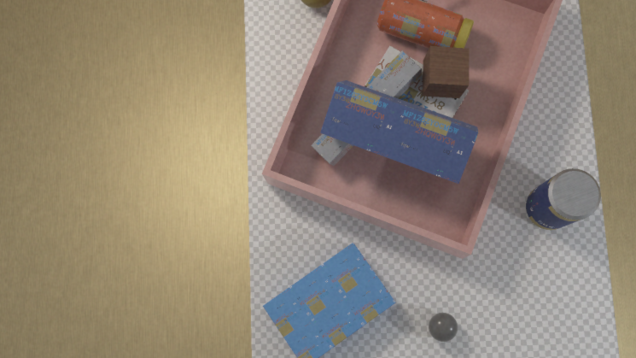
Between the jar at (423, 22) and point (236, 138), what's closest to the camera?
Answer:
the jar at (423, 22)
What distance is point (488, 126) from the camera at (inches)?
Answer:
around 40.1 inches
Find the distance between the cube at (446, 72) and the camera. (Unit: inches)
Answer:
around 37.0 inches
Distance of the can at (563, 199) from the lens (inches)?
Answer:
around 34.4 inches
